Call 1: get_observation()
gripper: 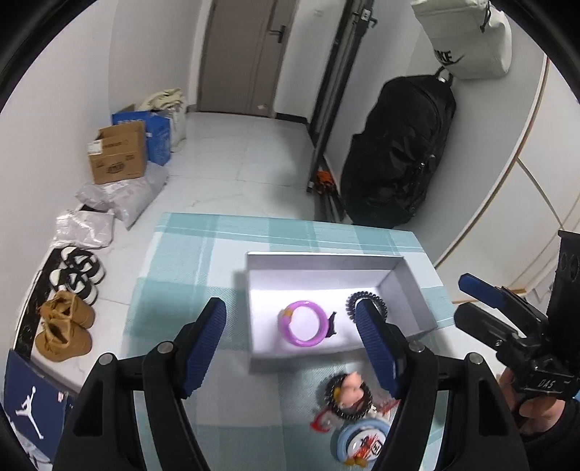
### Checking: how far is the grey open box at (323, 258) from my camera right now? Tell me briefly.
The grey open box at (323, 258) sits about 9 inches away.

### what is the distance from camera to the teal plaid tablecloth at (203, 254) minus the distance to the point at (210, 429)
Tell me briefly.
Just about 5 inches.

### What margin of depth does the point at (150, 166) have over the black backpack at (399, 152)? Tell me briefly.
Roughly 19 inches.

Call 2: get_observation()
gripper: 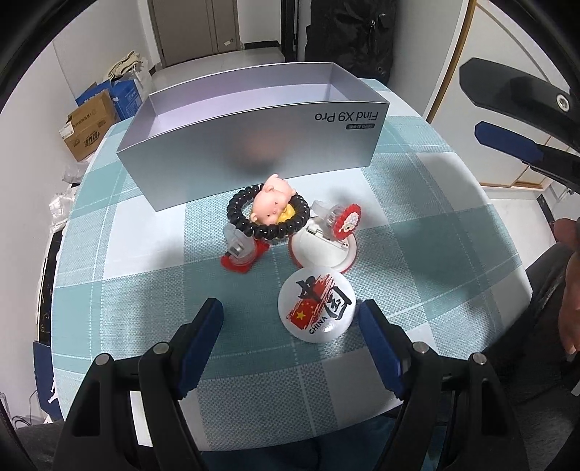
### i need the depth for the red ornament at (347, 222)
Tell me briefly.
Around 5 inches.

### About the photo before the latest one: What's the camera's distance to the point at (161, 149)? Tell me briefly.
40 inches, roughly.

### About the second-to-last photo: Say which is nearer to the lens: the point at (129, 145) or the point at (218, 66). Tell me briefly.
The nearer one is the point at (129, 145).

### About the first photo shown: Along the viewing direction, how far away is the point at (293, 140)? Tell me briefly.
It's 69 inches away.

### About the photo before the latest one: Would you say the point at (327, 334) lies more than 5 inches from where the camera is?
yes

